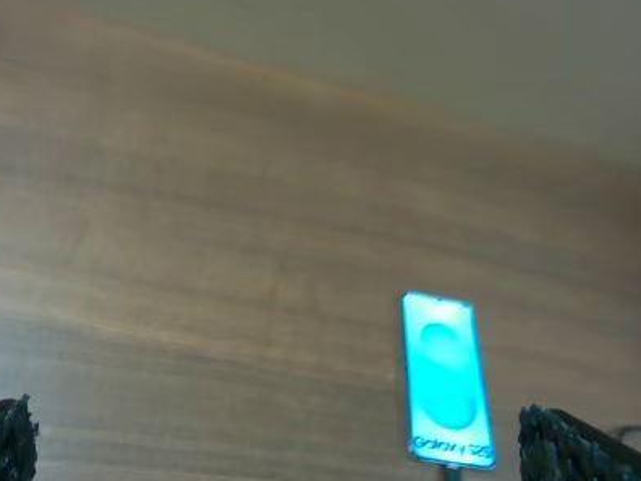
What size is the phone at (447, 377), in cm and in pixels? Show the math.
True size ≈ 14.3 cm
Endpoints: (443, 298), (453, 464)
Apparent size = √((453 - 443)² + (464 - 298)²) = 166 px
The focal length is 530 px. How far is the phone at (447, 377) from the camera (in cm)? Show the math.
Distance from the camera = focal length × true size / apparent size = 530 × 14.3 / 166 = 45.7 cm
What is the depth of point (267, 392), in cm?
39.1
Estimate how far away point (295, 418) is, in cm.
38.6
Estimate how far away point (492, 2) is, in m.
0.559
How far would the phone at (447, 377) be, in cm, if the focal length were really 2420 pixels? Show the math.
Distance from the camera = focal length × true size / apparent size = 2420 × 14.3 / 166 = 208.5 cm
